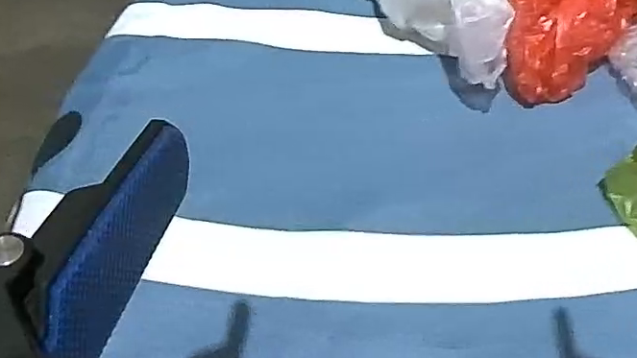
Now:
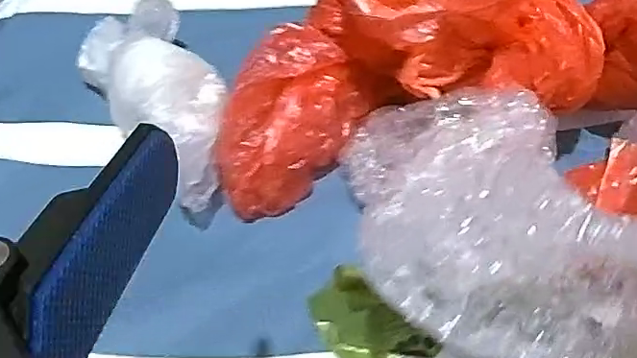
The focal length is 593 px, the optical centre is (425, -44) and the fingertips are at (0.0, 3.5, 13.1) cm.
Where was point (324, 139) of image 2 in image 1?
[604, 31]
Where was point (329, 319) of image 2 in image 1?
[623, 193]
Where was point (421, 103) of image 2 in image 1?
out of view
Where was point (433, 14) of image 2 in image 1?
out of view
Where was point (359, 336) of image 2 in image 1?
out of view
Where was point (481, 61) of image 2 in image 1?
out of view
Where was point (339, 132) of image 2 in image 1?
[617, 26]
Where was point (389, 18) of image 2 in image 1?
out of view
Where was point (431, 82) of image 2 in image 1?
out of view
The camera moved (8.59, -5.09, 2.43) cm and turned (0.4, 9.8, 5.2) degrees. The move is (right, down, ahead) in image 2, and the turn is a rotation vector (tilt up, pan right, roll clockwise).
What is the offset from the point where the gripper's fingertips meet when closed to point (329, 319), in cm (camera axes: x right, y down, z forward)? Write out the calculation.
In image 1: (623, 193)
Lens distortion: too large to triangulate
Estimated depth ≈ 19.3 cm
Right of the camera ≈ -3.7 cm
Down from the camera ≈ 13.8 cm
From the fingertips = (right, down, depth) - fingertips = (-3.7, 13.8, 19.3) - (0.0, 3.5, 13.1) = (-3.7, 10.3, 6.2) cm
Would the fingertips close on that exact spot? no
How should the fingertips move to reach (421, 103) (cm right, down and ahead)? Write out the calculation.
In image 1: out of view, so can't triangulate
Estimated depth ≈ 24.0 cm
Right of the camera ≈ -0.2 cm
Down from the camera ≈ 6.1 cm
From the fingertips = (right, down, depth) - fingertips = (-0.2, 6.1, 24.0) - (0.0, 3.5, 13.1) = (-0.2, 2.6, 10.9) cm
Would the fingertips close on that exact spot? no
